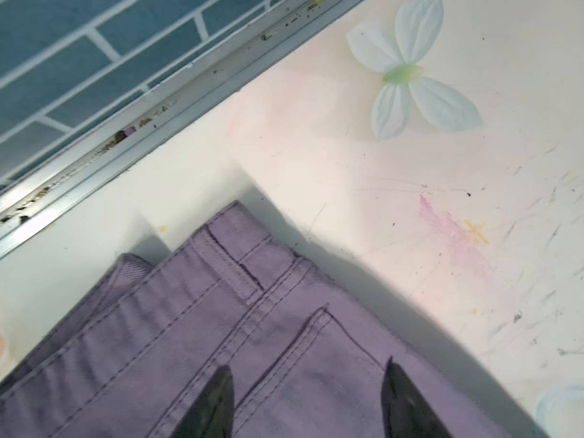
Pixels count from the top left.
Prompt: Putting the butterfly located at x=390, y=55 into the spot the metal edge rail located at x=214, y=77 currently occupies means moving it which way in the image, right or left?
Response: left

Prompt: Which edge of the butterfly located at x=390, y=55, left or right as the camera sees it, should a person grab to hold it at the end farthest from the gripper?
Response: right

